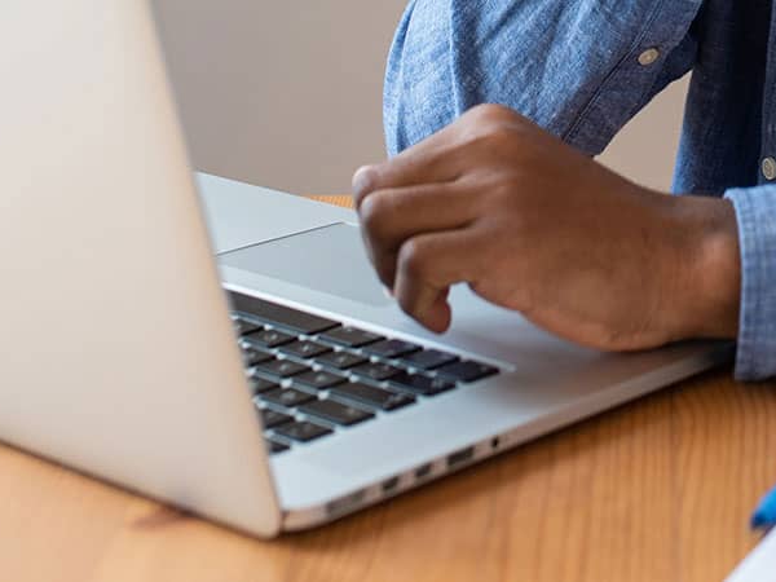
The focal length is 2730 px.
### What's the distance from my viewpoint to the laptop keyboard at (x=334, y=370)?
Roughly 95.4 cm

### is the camera less than 140 cm away from point (x=380, y=498)
True or false?
True

### Find the depth of point (x=520, y=36).
Roughly 131.4 cm

### Please report the distance between the lens and point (x=745, y=371).
Roughly 95.9 cm

### If I'm looking through this camera, how far away is point (x=520, y=215)?
Roughly 93.8 cm

